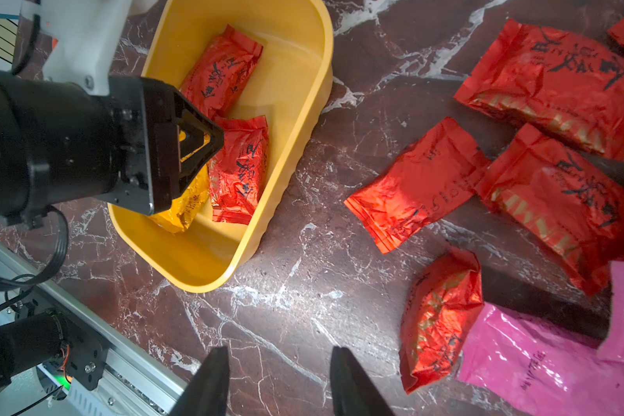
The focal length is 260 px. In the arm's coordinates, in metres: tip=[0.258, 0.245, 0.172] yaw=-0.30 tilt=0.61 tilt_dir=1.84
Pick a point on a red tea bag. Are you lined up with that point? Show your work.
Red tea bag: at (547, 78)
Going straight down, the gripper lands at: (340, 274)
Error right in the image ≈ 0.134 m
Error up in the image ≈ 0.131 m
Image right, in the arm's axes = (cos(yaw), sin(yaw)) = (cos(-0.30), sin(-0.30)) = (0.955, -0.296)
Image up, in the arm's axes = (-sin(yaw), cos(yaw)) = (0.296, 0.955)
Move = error right × image right + error up × image up = 0.134 × (0.955, -0.296) + 0.131 × (0.296, 0.955) = (0.167, 0.085) m
New position = tip + move = (0.258, 0.245) + (0.167, 0.085) = (0.425, 0.330) m
Length of the move = √(0.167² + 0.085²) = 0.187 m
Lined up (within 0.02 m)? 0.187 ≥ 0.02, so no
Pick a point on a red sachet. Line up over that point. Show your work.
Red sachet: at (429, 181)
Going straight down, the gripper lands at: (340, 274)
Error right in the image ≈ 0.070 m
Error up in the image ≈ 0.074 m
Image right, in the arm's axes = (cos(yaw), sin(yaw)) = (cos(-0.30), sin(-0.30)) = (0.955, -0.296)
Image up, in the arm's axes = (-sin(yaw), cos(yaw)) = (0.296, 0.955)
Move = error right × image right + error up × image up = 0.070 × (0.955, -0.296) + 0.074 × (0.296, 0.955) = (0.089, 0.050) m
New position = tip + move = (0.258, 0.245) + (0.089, 0.050) = (0.347, 0.295) m
Length of the move = √(0.089² + 0.050²) = 0.102 m
Lined up before moving (within 0.02 m)? 0.102 ≥ 0.02, so no
